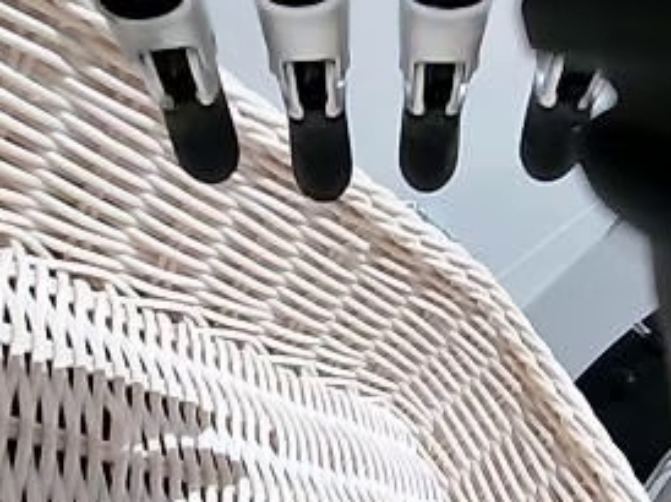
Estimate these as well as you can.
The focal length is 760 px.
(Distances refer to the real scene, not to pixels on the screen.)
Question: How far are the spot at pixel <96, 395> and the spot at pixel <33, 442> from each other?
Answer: about 2.5 centimeters

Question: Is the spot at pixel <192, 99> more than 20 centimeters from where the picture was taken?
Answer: no

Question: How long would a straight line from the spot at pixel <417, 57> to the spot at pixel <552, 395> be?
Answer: about 16.9 centimeters

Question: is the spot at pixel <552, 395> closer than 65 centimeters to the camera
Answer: yes

